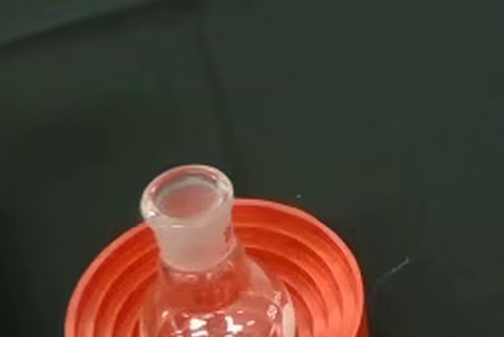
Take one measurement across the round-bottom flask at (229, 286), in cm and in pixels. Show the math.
True size ≈ 4.0 cm
Edge pixels: (152, 286), (283, 286)
Size in pixels = 283 − 152 = 131 px
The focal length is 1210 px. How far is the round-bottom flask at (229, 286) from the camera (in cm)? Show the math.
Depth = focal length × true size / size in pixels = 1210 × 4.0 / 131 = 36.9 cm
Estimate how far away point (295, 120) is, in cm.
49.9
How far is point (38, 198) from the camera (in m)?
0.50
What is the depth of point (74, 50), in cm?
56.2
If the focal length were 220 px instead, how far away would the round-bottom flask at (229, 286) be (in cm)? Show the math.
Depth = focal length × true size / size in pixels = 220 × 4.0 / 131 = 6.7 cm
